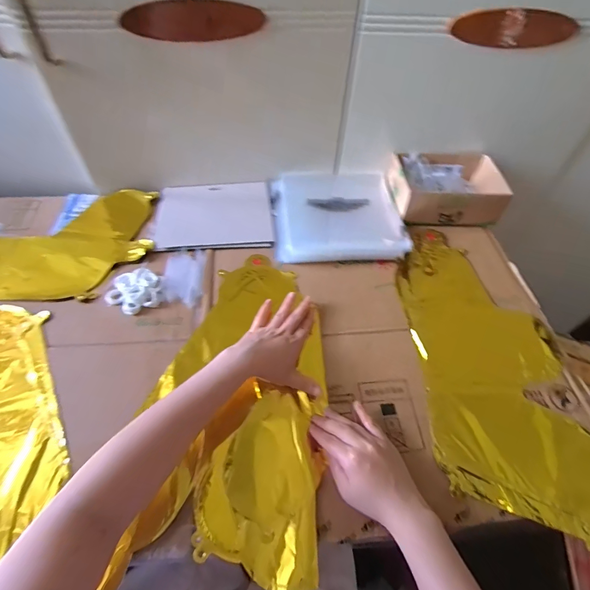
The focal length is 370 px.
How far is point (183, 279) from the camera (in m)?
0.58
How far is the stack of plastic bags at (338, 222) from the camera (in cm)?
66.5
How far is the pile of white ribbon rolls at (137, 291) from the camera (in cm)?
54.7
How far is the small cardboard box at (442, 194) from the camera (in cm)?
67.9
